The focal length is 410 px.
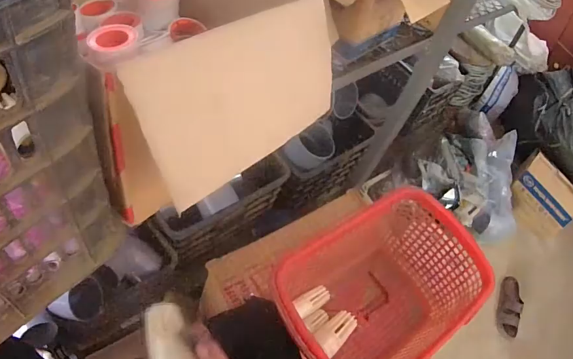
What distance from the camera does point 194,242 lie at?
3.127 feet

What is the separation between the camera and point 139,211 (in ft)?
1.215

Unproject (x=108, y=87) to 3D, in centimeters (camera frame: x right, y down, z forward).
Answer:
(-11.8, -6.1, 24.7)

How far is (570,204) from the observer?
4.791ft

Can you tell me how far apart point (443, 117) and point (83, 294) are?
1.486 m

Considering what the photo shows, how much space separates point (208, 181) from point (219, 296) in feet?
2.010

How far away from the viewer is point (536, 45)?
1677mm

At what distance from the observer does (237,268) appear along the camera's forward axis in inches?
35.76

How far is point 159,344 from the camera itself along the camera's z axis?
528 millimetres

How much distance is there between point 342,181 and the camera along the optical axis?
4.446 ft

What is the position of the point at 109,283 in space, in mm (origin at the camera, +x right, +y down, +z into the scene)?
(-362, 224, 768)

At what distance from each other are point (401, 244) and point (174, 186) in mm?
817

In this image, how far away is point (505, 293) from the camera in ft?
4.488

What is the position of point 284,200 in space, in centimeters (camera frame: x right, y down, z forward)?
(-0.5, 5.9, 114.2)

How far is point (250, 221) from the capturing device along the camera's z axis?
1081 millimetres
